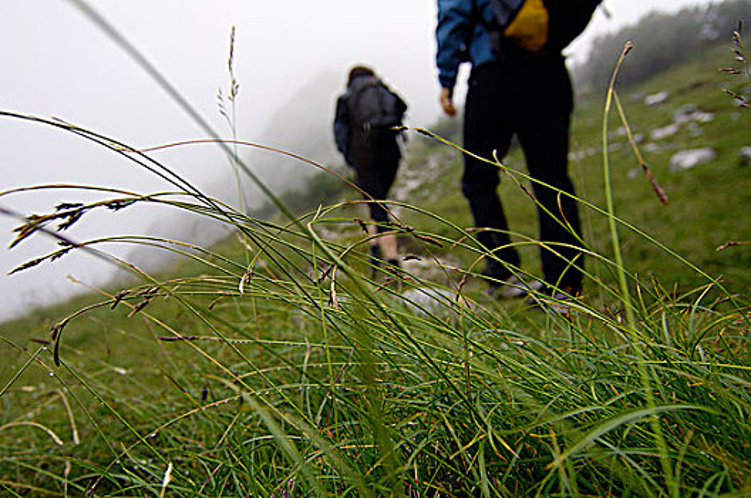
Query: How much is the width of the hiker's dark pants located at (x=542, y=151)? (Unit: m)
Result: 0.44 metres
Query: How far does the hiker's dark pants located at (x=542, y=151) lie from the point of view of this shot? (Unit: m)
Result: 1.97 metres
